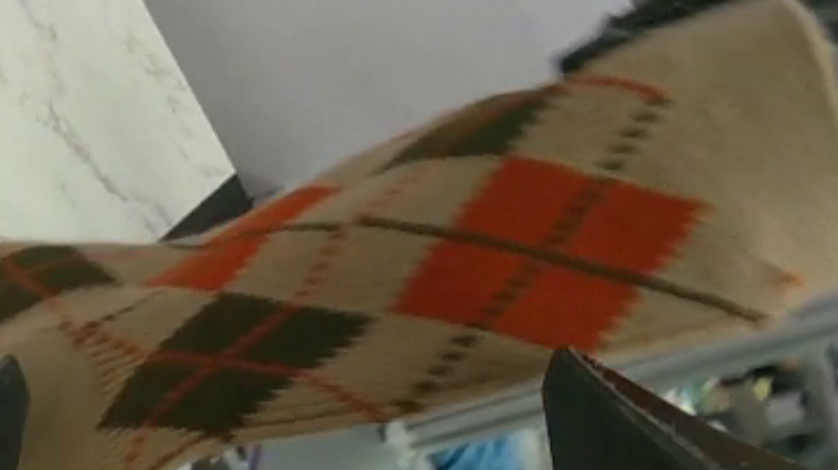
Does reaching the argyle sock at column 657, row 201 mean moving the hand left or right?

Right, I think.

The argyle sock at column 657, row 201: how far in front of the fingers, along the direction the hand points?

1.9 centimeters forward.

